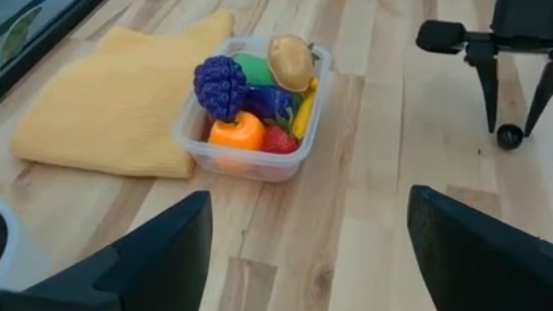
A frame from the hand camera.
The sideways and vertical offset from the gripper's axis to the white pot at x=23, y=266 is 17.3cm left and 12.4cm down.
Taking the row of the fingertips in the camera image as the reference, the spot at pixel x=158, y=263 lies below it.
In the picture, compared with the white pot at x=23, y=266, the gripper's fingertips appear higher.
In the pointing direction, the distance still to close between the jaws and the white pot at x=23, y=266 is 13.8cm.
